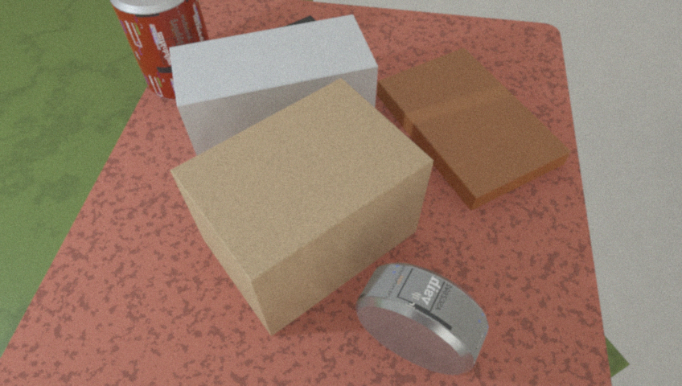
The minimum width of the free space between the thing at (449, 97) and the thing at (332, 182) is 5.4 centimeters.
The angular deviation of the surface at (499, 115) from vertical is 90°.
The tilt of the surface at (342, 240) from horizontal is 90°.
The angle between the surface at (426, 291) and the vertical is 87°.
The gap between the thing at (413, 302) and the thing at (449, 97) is 11.0 centimeters.
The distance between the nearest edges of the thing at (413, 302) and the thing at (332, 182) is 2.2 centimeters.
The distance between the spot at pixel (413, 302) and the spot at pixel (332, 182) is 9.3 centimeters.
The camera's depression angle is 56°.
